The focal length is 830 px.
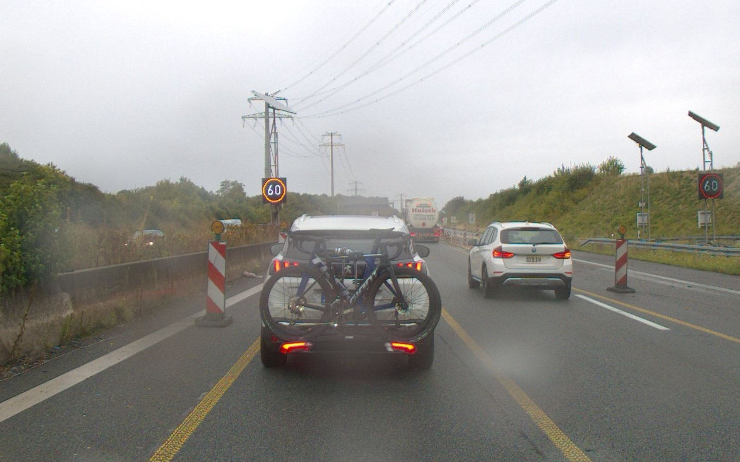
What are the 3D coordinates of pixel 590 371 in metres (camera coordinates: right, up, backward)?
(2.30, -1.40, -8.66)

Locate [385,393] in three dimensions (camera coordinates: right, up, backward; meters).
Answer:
(0.13, -1.38, -7.40)

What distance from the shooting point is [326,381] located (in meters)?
7.33

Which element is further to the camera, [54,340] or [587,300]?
[587,300]

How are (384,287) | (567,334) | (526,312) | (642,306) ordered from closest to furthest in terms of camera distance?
1. (384,287)
2. (567,334)
3. (526,312)
4. (642,306)

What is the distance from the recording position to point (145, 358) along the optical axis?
9297mm

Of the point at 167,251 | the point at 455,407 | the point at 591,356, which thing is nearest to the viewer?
the point at 455,407

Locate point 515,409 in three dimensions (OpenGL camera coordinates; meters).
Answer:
(1.18, -1.38, -6.72)

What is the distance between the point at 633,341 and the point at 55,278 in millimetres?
7286

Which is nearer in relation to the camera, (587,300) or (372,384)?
(372,384)

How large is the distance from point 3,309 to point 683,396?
6.64 metres

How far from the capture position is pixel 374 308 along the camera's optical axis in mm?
7442

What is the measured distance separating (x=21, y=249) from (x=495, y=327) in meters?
6.59

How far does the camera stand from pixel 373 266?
7713 millimetres

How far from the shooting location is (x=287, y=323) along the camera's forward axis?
8.07 m

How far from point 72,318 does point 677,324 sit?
8.76m

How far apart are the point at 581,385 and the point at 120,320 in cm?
701

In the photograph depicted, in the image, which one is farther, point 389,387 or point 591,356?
point 591,356

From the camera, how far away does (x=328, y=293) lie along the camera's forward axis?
800 cm

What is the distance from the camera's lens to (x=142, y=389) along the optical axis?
7594mm

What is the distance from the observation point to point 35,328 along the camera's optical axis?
961cm

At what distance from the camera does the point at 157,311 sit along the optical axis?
45.5 feet

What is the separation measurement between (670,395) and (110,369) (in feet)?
17.8
